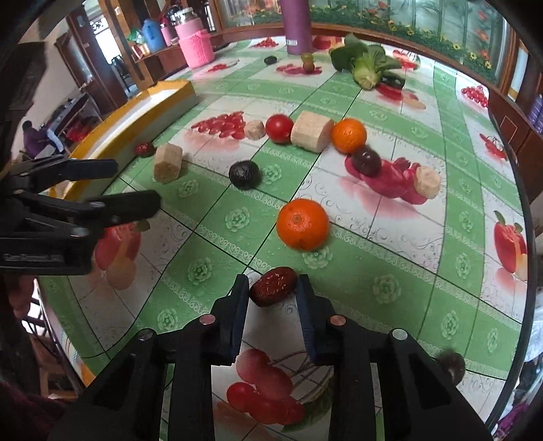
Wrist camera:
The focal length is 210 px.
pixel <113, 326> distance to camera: 13.3 cm
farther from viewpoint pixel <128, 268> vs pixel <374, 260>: pixel <128, 268>
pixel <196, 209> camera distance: 17.8 cm
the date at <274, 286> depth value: 11.8 cm
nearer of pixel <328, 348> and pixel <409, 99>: pixel <328, 348>
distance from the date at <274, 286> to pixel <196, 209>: 10.3 cm
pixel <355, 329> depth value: 6.9 cm
